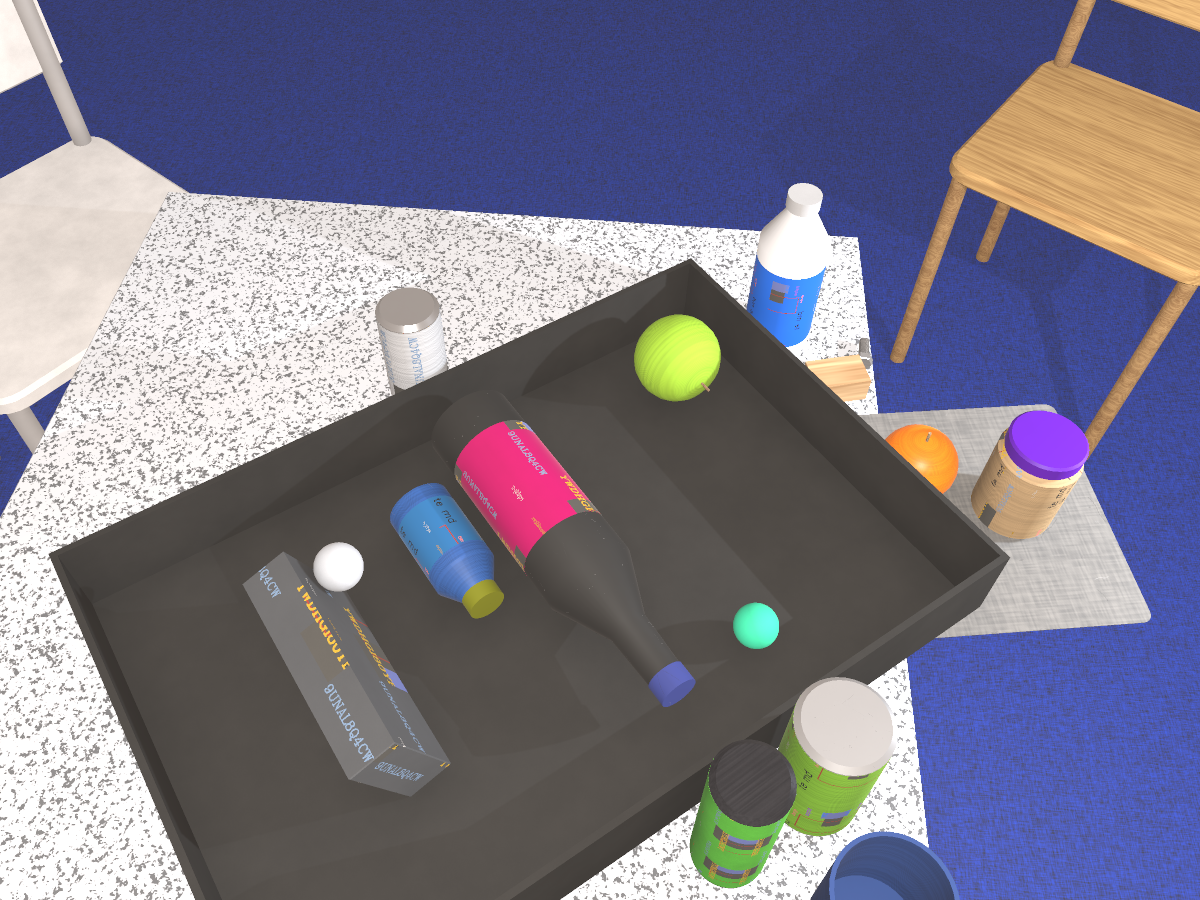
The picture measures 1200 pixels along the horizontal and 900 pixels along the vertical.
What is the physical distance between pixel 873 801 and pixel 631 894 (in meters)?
0.19

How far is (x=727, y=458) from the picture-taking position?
3.088 feet

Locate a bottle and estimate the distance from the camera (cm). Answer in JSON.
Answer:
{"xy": [447, 548], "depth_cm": 81.4}

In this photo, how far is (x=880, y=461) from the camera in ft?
2.87

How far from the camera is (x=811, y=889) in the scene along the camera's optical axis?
0.72 metres

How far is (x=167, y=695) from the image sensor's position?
2.593ft

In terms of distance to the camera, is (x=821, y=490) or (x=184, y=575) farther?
(x=821, y=490)

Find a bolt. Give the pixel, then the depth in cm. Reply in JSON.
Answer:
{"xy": [865, 352], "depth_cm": 101.4}

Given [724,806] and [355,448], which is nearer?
[724,806]

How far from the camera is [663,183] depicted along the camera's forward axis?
2.39 meters

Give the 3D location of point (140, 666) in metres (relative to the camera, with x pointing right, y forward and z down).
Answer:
(-0.352, 0.804, 0.166)

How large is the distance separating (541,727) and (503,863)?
0.331 ft

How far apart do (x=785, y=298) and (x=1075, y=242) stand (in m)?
1.62

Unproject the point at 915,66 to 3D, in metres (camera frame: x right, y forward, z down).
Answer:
(0.812, 2.705, -0.987)

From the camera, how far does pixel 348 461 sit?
900mm

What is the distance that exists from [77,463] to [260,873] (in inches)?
16.43

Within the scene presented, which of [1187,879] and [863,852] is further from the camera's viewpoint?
[1187,879]

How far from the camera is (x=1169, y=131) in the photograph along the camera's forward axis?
1.77m

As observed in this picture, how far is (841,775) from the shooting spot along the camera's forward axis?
0.65m
